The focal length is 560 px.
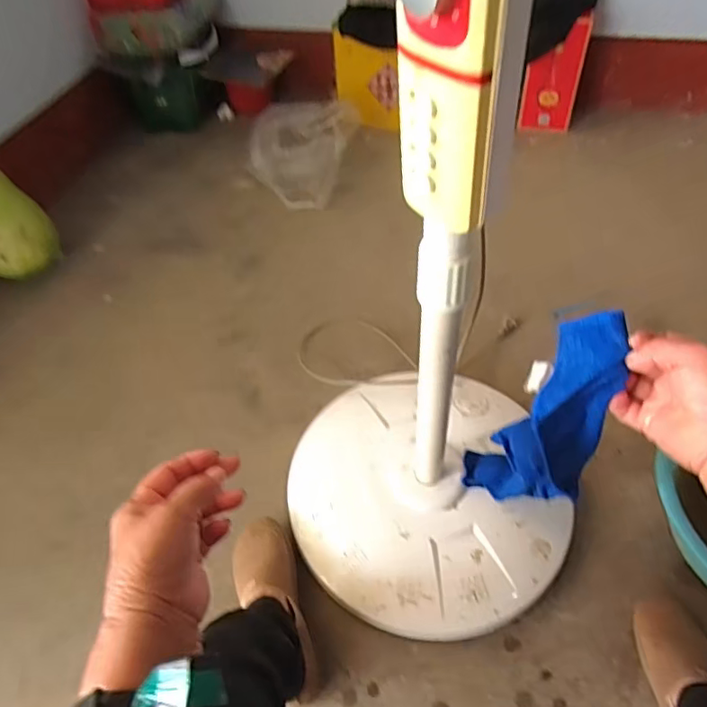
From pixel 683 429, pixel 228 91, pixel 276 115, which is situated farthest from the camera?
pixel 228 91

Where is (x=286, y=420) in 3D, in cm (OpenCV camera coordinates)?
(-12.1, 12.1, 100.9)

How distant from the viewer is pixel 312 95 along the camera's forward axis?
1.690 m

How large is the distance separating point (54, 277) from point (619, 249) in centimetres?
129.7

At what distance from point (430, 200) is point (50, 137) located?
59.73 inches

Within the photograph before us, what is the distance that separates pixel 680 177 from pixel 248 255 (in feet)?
3.403

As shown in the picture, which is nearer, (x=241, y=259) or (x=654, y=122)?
(x=241, y=259)

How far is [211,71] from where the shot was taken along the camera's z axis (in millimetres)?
1673

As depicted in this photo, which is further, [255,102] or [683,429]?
[255,102]

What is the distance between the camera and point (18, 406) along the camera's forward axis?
3.588ft

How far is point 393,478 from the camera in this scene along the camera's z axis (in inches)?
33.57

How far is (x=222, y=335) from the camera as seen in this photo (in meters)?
1.089

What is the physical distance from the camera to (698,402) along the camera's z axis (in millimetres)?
368

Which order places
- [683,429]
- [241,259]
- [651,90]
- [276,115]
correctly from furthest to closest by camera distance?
[651,90] → [276,115] → [241,259] → [683,429]

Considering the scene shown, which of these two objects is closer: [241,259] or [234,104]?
[241,259]

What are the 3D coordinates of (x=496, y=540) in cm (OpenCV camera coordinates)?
(20.2, 26.5, 79.3)

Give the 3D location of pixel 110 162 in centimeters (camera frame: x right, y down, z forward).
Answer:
(-69.1, -54.3, 158.7)

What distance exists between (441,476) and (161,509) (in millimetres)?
556

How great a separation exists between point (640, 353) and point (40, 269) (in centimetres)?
130.6

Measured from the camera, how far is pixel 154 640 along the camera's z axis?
12.82 inches

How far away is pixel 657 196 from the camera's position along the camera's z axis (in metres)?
1.302

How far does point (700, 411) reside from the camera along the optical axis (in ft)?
1.195

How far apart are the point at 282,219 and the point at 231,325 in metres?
0.380
